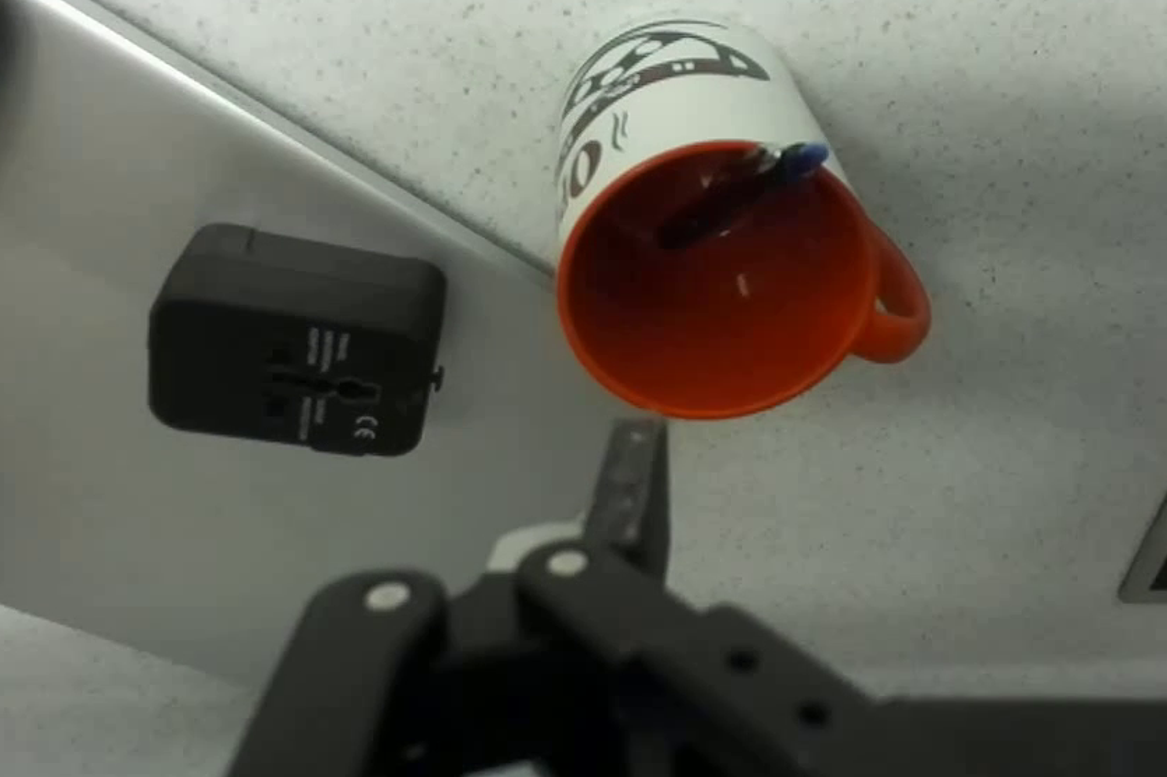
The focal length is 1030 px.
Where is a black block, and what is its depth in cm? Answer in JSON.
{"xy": [296, 343], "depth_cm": 28.8}
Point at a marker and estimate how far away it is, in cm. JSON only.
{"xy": [724, 207], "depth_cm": 26.5}
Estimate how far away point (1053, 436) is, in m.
0.442
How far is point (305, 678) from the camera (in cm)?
9.6
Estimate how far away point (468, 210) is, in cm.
33.8
